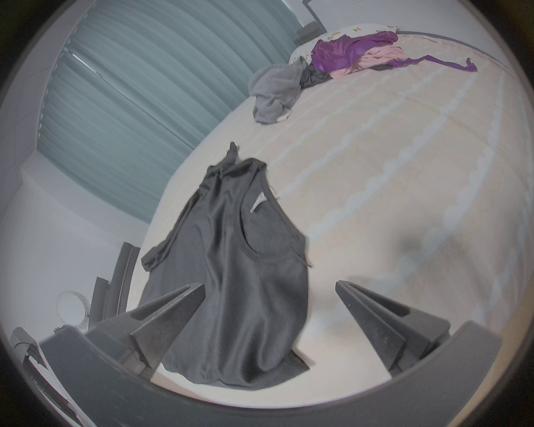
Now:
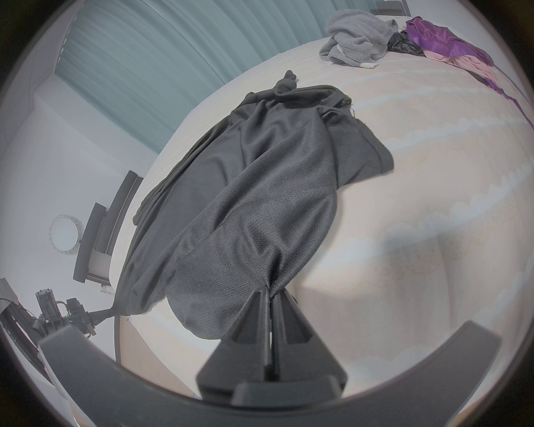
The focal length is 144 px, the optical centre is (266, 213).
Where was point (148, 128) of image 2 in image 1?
[134, 200]
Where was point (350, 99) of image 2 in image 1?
[264, 163]
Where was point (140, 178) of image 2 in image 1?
[136, 248]
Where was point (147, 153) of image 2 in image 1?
[137, 224]
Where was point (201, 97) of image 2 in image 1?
[175, 165]
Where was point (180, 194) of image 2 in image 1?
[176, 257]
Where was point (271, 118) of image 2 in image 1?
[224, 188]
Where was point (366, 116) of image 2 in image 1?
[274, 173]
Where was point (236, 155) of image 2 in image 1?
[206, 222]
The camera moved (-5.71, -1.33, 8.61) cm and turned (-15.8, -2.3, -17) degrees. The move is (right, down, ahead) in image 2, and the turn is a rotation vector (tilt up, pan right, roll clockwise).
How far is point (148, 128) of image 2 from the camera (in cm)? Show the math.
Match in image 1: (134, 200)
Lens distortion: too large to triangulate
Depth ≈ 147.0 cm
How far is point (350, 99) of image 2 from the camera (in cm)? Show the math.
Match in image 1: (264, 163)
Lens distortion: too large to triangulate
Depth ≈ 12.6 cm
